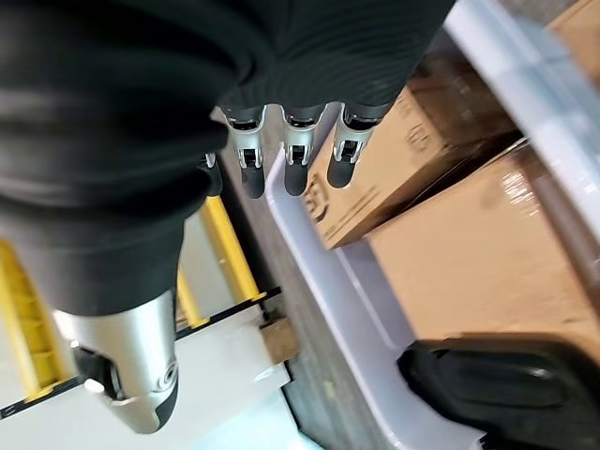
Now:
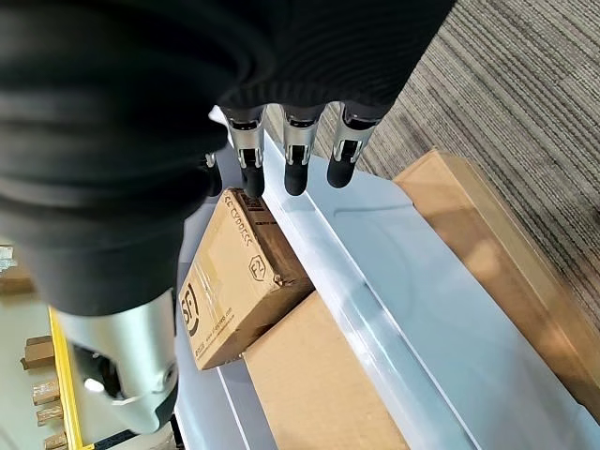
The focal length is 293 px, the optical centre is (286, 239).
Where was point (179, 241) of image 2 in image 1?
on the gripper
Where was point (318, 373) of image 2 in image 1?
[470, 233]
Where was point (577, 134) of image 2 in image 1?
out of view
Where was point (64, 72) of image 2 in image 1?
on the gripper
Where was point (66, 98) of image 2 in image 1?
on the gripper
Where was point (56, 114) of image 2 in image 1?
on the gripper
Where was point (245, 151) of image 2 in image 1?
on the gripper
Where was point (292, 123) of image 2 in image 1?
on the gripper
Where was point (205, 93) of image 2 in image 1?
on the gripper
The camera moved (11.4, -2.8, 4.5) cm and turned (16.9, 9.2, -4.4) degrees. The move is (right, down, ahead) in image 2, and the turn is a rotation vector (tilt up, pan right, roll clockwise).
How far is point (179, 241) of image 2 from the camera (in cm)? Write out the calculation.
Same point in image 1: it moves with the camera, so can't triangulate
Depth ≈ 6.6 cm
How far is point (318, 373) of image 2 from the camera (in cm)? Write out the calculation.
Same point in image 1: (470, 233)
Lens distortion: small
With the camera's turn undone = (470, 233) rotated by (-16.9, -9.2, 4.4) degrees = (413, 331)
Parallax in x = 413 - 318 = 95 px
Pixels from centre = 413 - 286 = 127 px
Depth = (focal length * move right - pixels from centre * move ahead) / parallax = (293 * 11.4 - 127 * 4.5) / 95 = (3340.2 - 571.5) / 95 = 2768.7 / 95 = 29.1 cm
